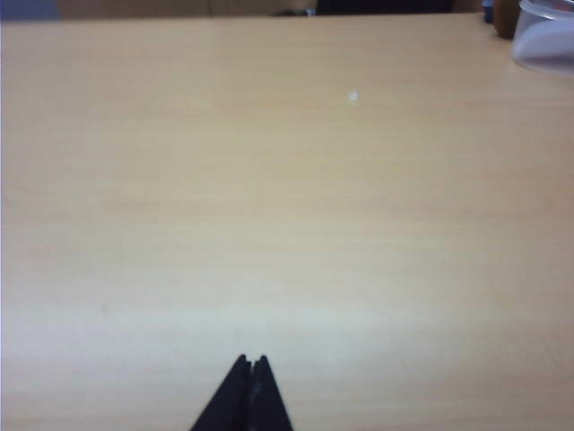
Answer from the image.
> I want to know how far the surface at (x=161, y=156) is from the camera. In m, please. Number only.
0.393
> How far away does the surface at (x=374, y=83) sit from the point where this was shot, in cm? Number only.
52.6
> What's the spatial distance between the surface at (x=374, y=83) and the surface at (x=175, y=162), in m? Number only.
0.285
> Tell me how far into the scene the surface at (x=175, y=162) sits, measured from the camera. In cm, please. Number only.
38.4
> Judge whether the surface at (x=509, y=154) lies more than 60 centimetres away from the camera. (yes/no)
No.
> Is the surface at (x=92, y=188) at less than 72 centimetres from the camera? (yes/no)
Yes.
